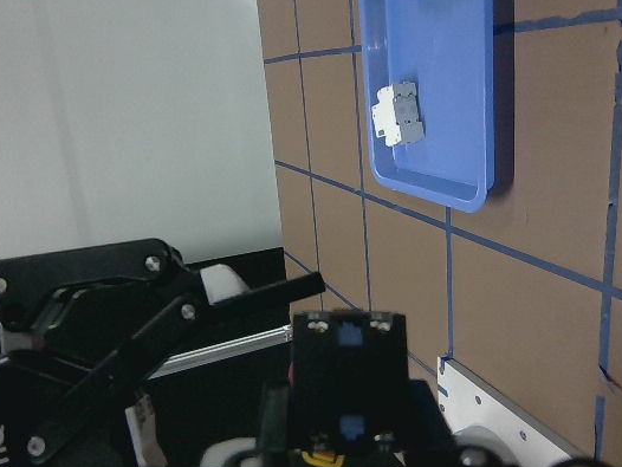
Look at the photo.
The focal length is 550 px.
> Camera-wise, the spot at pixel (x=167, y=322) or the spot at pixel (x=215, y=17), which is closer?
the spot at pixel (x=167, y=322)
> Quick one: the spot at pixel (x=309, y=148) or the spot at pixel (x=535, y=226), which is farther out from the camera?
the spot at pixel (x=309, y=148)
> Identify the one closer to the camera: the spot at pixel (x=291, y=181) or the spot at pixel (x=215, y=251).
the spot at pixel (x=291, y=181)
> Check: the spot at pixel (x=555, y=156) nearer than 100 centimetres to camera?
yes
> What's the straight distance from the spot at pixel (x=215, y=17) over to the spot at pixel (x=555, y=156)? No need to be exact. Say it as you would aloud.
one hundred ninety centimetres
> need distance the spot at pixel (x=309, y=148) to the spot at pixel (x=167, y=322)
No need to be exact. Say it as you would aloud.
ninety-five centimetres
